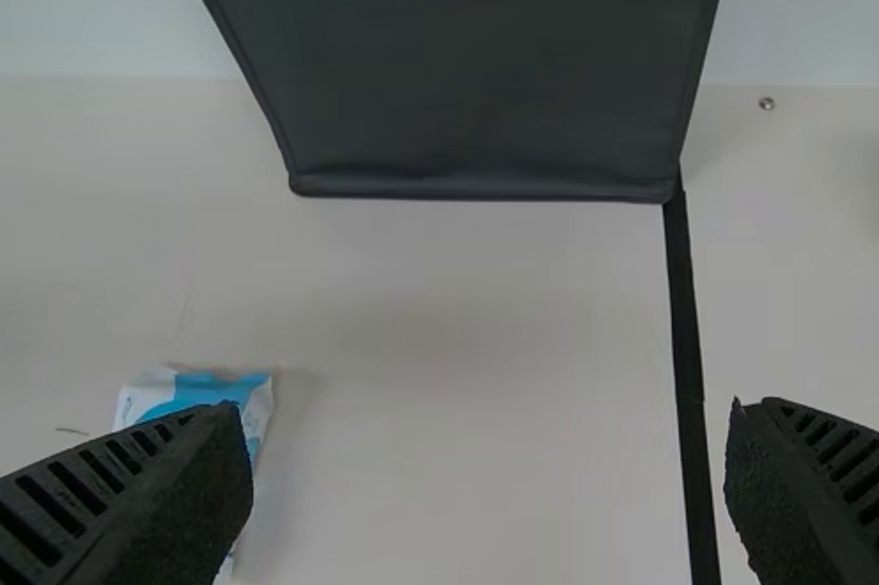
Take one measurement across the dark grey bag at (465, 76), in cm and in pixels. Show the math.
Real span ~ 29.2 cm
Edges: (245, 76), (699, 76)
Apparent span = 699 - 245 = 454 px
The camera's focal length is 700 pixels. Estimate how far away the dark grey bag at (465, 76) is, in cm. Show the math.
Depth = focal length * real span / apparent span = 700 * 29.2 / 454 = 45.0 cm
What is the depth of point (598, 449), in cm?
45.3
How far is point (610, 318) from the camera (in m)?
0.496
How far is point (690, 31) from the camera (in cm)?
41.3
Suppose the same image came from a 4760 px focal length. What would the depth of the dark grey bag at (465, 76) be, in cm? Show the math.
Depth = focal length * real span / apparent span = 4760 * 29.2 / 454 = 306.1 cm
